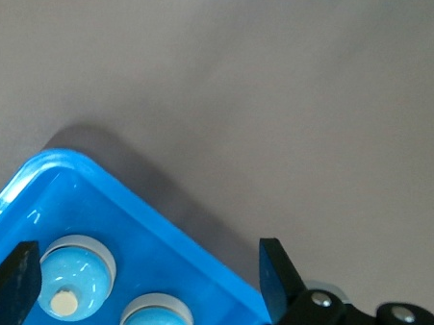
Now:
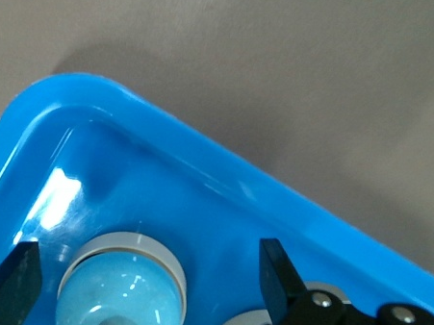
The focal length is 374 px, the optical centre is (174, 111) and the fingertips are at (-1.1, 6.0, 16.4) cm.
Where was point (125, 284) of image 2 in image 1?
[78, 267]
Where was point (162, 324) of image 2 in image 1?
[95, 292]
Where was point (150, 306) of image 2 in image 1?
[91, 281]
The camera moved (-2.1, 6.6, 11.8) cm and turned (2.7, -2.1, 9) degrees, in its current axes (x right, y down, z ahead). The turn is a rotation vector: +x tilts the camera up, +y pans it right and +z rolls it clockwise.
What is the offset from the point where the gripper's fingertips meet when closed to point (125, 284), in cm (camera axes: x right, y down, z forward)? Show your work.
Same point in image 1: (78, 267)
Lens distortion: small
With the camera's turn undone = (78, 267) rotated by (-2.7, 2.1, -9) degrees = (118, 299)
Disparity in y = 299 - 284 = 15 px
Pixels from centre = 299 - 111 = 188 px
Depth = (focal length · move down - pixels from centre · move ahead) / disparity = (374 · 6.6 - 188 · 11.8) / 15 = (2468.4 - 2218.4) / 15 = 250 / 15 = 16.7 cm
Right of the camera = (x - centre x) · depth / focal length = (125 - 174) · 16.7 / 374 = -2.2 cm
Down from the camera = (y - centre y) · depth / focal length = (284 - 111) · 16.7 / 374 = 7.7 cm
Offset = (right, down, depth) - fingertips = (-2.2, 7.7, 16.7) - (-1.1, 6.0, 16.4) = (-1.1, 1.7, 0.3) cm
Between the fingers? no
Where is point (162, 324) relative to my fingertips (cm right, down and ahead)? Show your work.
Same point in image 1: (95, 292)
Lens distortion: small
With the camera's turn undone = (95, 292) rotated by (-2.7, 2.1, -9) degrees = (139, 322)
Disparity in x = 139 - 162 = -23 px
Pixels from centre = 139 - 174 = -35 px
Depth = (focal length · move right - pixels from centre · move ahead) / disparity = (374 · (-2.1) - (-35) · 11.8) / (-23) = (-785.4 - (-413)) / (-23) = -372.4 / (-23) = 16.2 cm
Right of the camera ≈ -0.5 cm
Down from the camera ≈ 9.4 cm
Offset = (right, down, depth) - fingertips = (-0.5, 9.4, 16.2) - (-1.1, 6.0, 16.4) = (0.6, 3.4, -0.2) cm
Between the fingers? no
